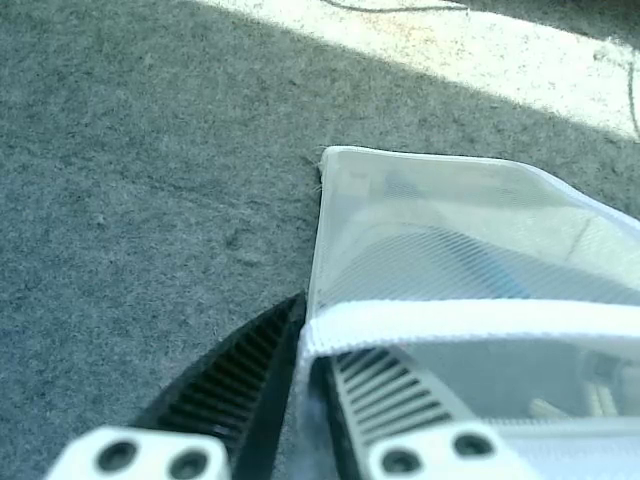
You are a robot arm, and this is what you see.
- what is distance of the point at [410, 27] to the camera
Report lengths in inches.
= 12.2
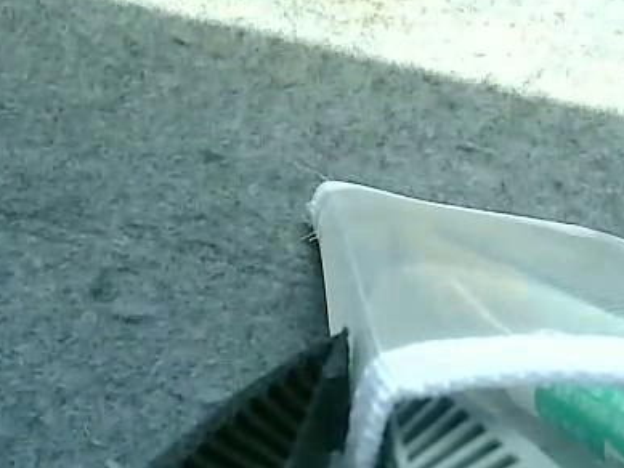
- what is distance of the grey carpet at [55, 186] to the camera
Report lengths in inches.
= 12.5
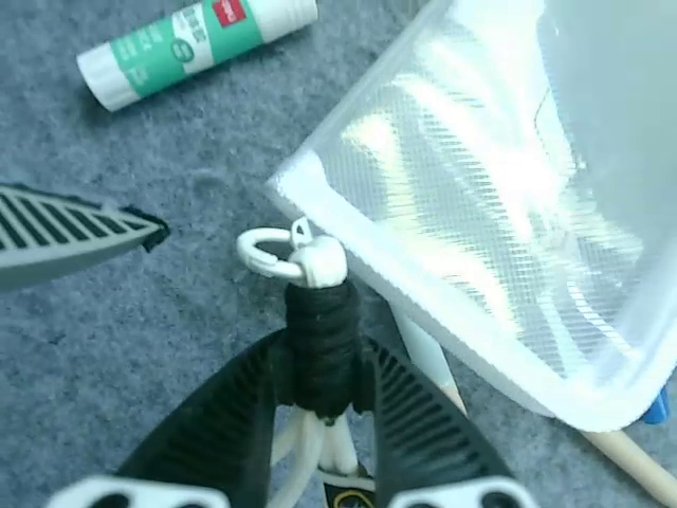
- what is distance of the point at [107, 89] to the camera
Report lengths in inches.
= 6.3
